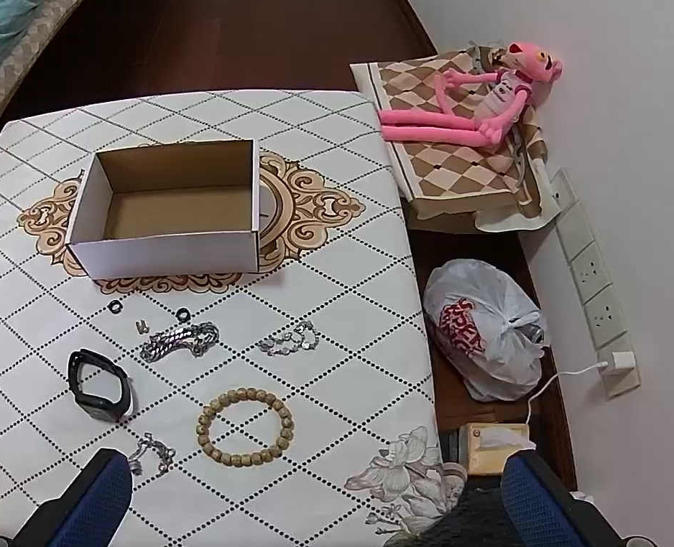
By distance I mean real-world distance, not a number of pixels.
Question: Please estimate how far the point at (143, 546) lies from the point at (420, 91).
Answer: 102.2cm

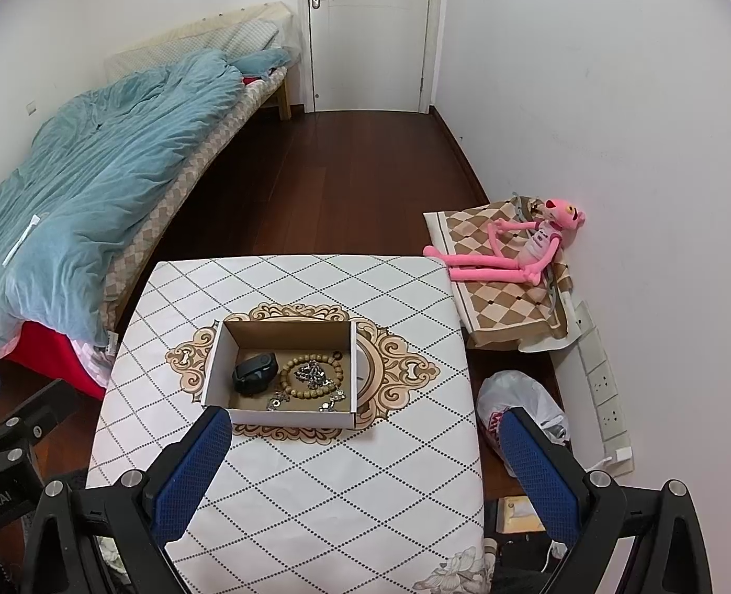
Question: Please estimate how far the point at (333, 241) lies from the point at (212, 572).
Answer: 117.4cm

